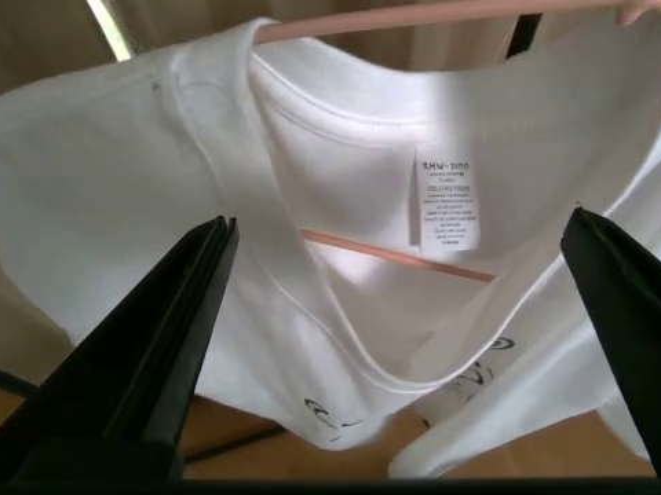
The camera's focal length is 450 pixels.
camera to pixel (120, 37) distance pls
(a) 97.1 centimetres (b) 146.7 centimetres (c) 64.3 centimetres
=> (c) 64.3 centimetres
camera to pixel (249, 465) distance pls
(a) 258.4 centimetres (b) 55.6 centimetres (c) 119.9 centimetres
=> (c) 119.9 centimetres
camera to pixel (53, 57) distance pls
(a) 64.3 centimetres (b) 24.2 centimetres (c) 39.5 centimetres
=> (a) 64.3 centimetres
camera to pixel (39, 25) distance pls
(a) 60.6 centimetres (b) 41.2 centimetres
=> (a) 60.6 centimetres
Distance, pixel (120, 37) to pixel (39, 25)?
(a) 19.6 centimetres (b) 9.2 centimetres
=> (b) 9.2 centimetres
